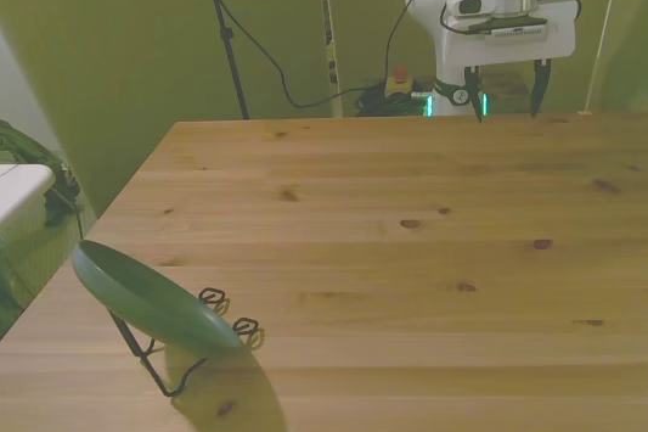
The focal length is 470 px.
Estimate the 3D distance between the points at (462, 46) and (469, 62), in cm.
2.7
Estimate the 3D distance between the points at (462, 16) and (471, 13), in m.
0.012
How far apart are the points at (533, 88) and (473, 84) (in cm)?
9.6
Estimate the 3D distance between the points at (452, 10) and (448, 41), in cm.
4.8
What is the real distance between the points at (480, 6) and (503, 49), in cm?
7.9
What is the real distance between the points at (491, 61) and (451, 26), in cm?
8.4
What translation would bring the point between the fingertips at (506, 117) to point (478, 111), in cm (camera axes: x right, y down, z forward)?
-4.9, -0.9, -1.6
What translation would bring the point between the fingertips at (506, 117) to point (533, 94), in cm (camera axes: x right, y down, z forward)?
3.6, -3.5, -2.5
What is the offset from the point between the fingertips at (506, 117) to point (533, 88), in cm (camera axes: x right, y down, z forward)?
3.5, -4.4, -2.9
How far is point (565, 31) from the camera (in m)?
0.687
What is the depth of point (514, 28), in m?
0.689
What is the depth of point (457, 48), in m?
0.701
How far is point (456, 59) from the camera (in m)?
0.709
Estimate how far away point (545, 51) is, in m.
0.701
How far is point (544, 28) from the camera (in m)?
0.688
